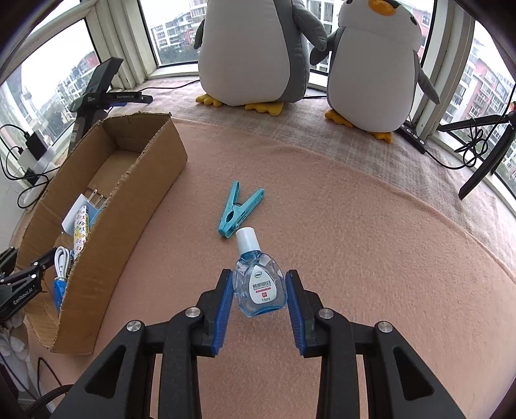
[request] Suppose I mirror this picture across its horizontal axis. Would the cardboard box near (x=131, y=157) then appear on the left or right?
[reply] left
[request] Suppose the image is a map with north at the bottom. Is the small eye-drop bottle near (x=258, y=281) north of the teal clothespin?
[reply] yes
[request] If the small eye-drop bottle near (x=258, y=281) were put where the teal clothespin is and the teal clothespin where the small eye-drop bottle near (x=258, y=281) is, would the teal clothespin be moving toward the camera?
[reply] yes
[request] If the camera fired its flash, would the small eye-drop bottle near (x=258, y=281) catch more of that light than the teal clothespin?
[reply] yes
